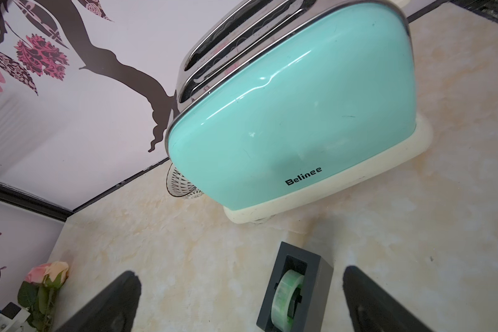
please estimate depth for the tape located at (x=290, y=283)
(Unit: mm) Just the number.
197
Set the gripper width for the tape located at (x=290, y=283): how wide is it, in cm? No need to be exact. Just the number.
2
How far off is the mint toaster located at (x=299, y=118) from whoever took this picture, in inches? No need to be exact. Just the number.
8
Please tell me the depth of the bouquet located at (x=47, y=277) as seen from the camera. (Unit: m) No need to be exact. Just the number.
0.51
